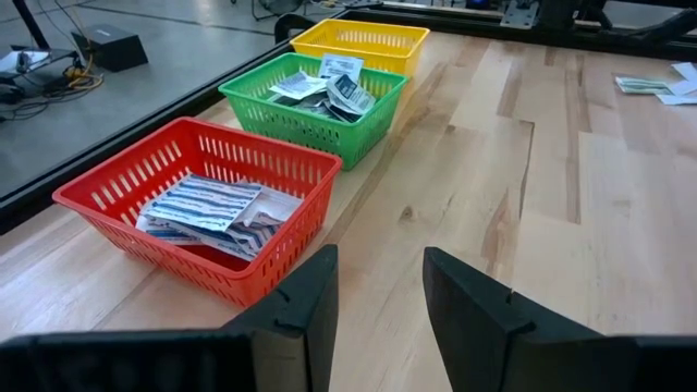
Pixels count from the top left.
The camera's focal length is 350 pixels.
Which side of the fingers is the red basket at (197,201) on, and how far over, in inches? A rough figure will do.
left 5 inches
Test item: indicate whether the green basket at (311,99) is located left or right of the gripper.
left
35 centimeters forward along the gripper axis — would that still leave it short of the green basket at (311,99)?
no
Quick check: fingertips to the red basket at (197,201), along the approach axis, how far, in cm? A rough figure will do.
13 centimeters
